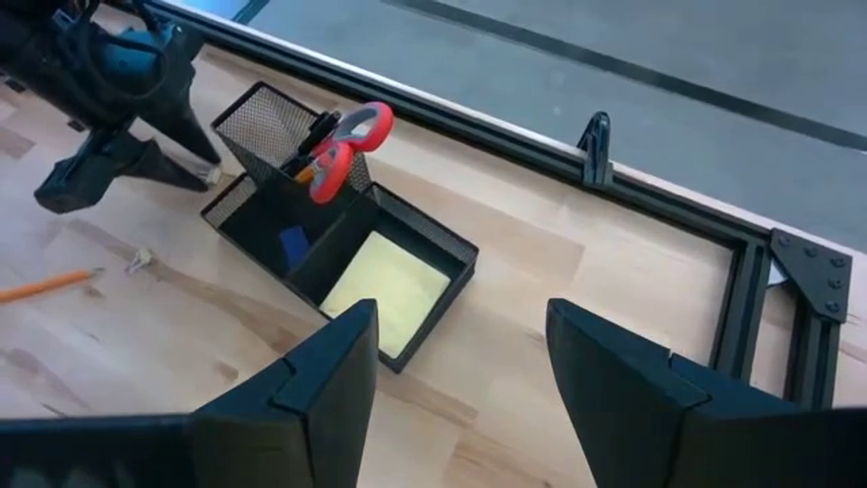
[request] Which way, right or left, should a helper shove the scissors, as seen by the camera, so the gap between it and the gripper shrinks?
[reply] right
[request] If you read the photo like a line of Hebrew text, does the organizer at 263,205 come after or before the middle?
[reply] after
[request] If the image centre were the origin and the x-axis pointed left, would the organizer at 263,205's x value be positive or negative?
[reply] positive
